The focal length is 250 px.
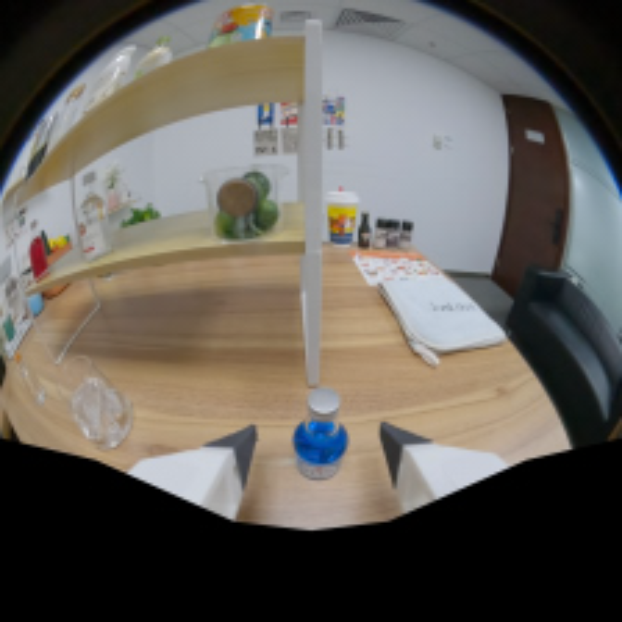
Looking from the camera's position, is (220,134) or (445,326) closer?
(445,326)

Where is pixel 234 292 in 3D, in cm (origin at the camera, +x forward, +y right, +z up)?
(42.8, -14.0, 3.6)

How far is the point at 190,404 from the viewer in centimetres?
22.8

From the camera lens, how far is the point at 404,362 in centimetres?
28.6

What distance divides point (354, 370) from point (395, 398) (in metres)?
0.060

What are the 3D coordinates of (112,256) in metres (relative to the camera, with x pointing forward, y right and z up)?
(0.170, -0.192, 0.054)

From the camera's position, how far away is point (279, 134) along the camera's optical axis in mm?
1497

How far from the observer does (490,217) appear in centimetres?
194.6

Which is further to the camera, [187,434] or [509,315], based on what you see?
[509,315]

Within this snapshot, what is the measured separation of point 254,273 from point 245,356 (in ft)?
0.826

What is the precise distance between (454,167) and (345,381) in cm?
239.5

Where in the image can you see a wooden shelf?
(181, 84)

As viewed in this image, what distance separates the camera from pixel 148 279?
0.497m

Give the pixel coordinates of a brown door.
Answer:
(531, 173)

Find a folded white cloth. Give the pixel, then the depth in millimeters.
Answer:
[442, 315], 339 millimeters

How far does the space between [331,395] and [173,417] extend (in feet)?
0.616

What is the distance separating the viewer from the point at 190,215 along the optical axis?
0.959ft

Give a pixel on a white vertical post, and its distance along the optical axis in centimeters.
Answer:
[312, 209], 15.1 centimeters

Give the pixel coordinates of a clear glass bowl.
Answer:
[245,204]

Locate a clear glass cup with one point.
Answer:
[101, 406]

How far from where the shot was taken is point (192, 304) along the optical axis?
0.399 metres

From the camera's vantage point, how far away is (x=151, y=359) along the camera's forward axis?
27.9cm
